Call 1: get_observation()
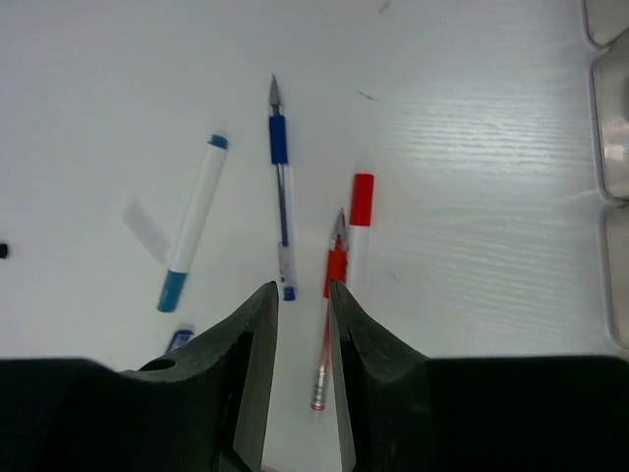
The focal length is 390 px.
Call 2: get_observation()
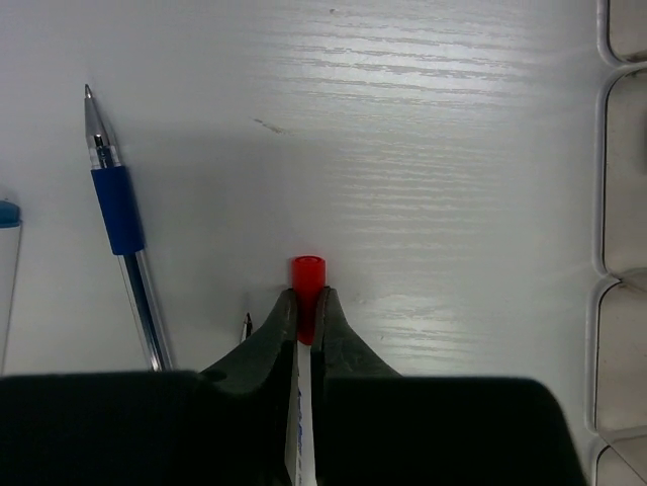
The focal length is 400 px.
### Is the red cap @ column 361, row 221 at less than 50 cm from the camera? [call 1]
Yes

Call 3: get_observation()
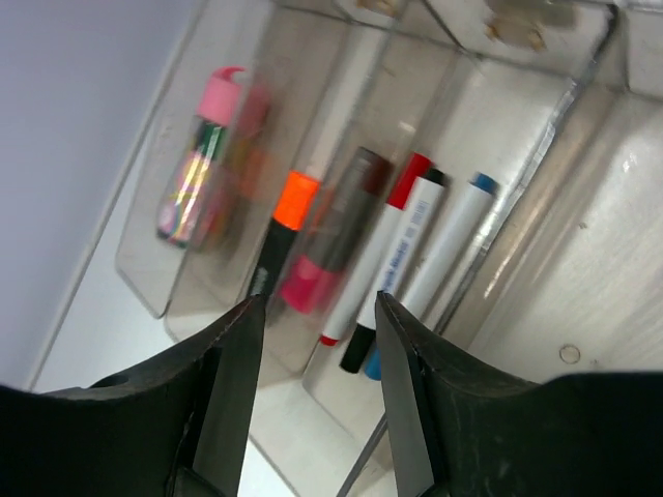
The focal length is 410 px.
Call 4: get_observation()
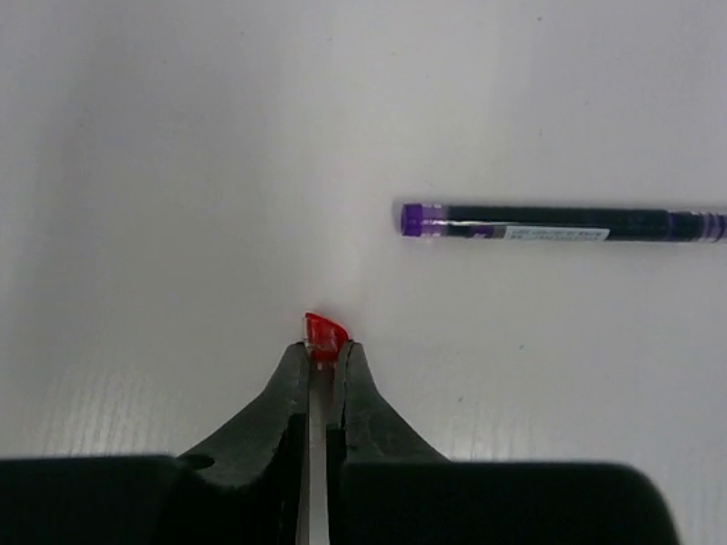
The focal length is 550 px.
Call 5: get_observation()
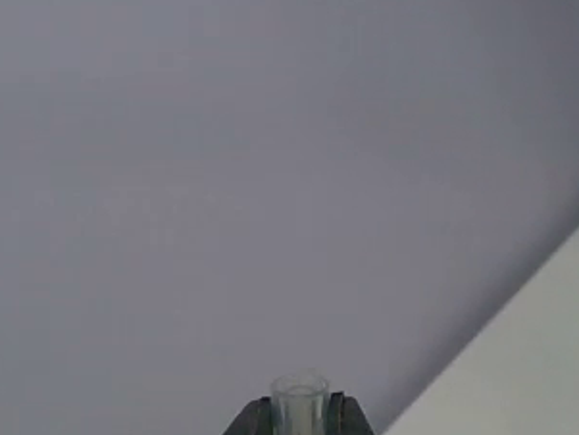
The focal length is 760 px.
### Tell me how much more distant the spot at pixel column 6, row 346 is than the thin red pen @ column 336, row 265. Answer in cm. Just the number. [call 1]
7.0

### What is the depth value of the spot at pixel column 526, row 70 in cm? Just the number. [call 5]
67.8

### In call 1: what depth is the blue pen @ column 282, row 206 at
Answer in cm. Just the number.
24.1

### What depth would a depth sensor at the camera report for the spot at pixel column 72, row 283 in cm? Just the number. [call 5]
61.5

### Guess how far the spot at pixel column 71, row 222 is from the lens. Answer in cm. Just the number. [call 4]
14.9

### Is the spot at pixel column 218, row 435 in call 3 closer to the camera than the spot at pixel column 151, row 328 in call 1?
Yes

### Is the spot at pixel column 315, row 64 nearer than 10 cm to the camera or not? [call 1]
No

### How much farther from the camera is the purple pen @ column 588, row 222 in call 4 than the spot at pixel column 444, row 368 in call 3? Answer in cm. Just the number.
7.7

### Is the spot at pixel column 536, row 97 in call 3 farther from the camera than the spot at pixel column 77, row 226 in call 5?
No

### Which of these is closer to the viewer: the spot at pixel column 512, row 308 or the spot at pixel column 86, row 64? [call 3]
spot at pixel column 512, row 308

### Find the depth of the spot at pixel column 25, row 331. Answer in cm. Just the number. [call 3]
53.7

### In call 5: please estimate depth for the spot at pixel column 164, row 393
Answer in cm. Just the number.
64.7

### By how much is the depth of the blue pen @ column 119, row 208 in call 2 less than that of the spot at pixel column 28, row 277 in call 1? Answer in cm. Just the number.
16.2

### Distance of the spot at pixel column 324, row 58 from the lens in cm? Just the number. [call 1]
23.3

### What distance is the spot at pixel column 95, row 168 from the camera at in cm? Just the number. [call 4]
15.2

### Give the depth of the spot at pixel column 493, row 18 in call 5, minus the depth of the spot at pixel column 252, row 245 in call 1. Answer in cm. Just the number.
41.3

